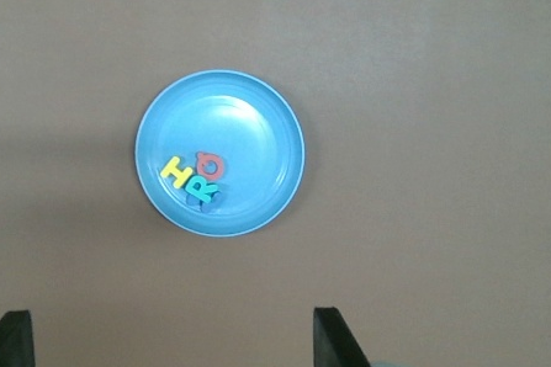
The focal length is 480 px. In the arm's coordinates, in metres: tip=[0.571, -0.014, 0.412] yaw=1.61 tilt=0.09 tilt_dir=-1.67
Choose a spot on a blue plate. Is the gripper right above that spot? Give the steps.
Blue plate: pixel (221, 143)
Where the gripper would land: (224, 156)
Offset right in the picture ≈ -0.003 m
Offset up in the picture ≈ 0.015 m
Picture right, in the arm's axes = (cos(yaw), sin(yaw)) = (cos(1.61), sin(1.61)) = (-0.039, 0.999)
Picture up, in the arm's axes = (-sin(yaw), cos(yaw)) = (-0.999, -0.039)
Move = offset right * picture right + offset up * picture up = -0.003 * (-0.039, 0.999) + 0.015 * (-0.999, -0.039) = (-0.015, -0.004) m
New position = tip + move = (0.571, -0.014) + (-0.015, -0.004) = (0.556, -0.018) m
Distance to move = sqrt((-0.015)^2 + (-0.004)^2) = 0.016 m
Lined up (within 0.02 m)? 0.016 < 0.02, so yes
